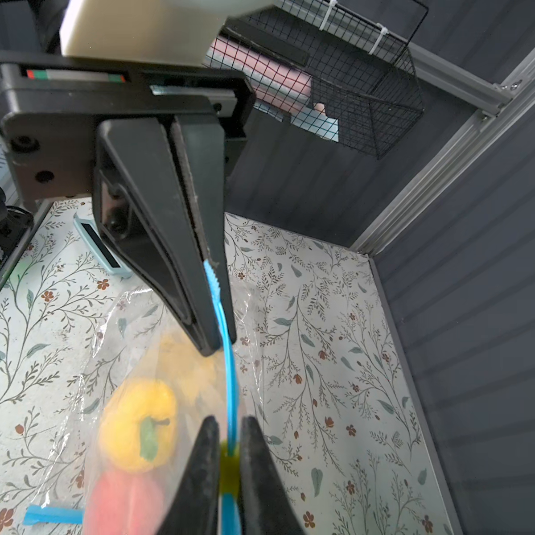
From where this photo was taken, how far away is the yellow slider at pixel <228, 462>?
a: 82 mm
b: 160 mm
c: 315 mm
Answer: a
